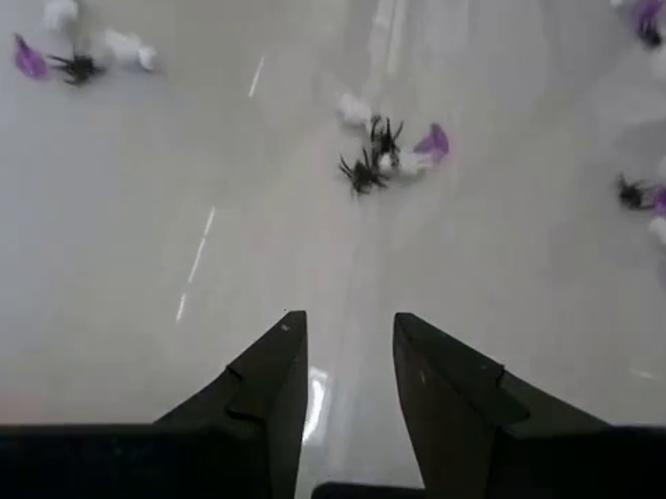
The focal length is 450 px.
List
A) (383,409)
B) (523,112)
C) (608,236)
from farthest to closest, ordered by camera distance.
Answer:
1. (523,112)
2. (608,236)
3. (383,409)

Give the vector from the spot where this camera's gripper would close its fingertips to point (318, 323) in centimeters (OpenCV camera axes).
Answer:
(-1.3, 2.0, 13.6)

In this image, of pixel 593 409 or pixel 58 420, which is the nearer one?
pixel 58 420

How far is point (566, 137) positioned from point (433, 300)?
0.606ft

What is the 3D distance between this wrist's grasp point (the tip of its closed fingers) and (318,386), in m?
0.13

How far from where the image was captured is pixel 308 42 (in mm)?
325

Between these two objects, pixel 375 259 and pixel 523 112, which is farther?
pixel 523 112

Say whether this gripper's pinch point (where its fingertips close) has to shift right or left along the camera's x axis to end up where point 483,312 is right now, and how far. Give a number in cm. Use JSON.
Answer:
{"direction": "right", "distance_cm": 8.5}

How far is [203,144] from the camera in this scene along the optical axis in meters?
0.27

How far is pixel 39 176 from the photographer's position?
23.8cm

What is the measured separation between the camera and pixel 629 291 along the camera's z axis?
0.31 meters

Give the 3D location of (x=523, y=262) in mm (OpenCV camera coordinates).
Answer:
(123, 9, 295)

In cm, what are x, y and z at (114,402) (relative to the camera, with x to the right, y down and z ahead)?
(-10.3, 7.2, 20.6)

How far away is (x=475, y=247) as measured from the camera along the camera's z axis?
29.1 centimetres

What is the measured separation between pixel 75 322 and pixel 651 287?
1.173 feet

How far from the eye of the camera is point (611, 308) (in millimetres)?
298

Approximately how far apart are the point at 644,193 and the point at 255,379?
0.37 metres

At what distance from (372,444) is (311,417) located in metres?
0.03

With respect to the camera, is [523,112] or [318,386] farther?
[523,112]

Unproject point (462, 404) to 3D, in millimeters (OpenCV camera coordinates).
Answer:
(20, 24, 69)

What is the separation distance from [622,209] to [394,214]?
0.18m

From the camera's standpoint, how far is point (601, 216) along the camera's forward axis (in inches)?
12.90

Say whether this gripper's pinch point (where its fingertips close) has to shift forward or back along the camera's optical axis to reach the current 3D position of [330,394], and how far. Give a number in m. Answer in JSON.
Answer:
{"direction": "forward", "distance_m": 0.123}

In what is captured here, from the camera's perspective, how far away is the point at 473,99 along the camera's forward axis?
0.34m

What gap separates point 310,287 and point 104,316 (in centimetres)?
10.7

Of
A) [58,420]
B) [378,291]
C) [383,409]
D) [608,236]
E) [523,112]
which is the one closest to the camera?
[58,420]

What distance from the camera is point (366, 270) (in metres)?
0.27
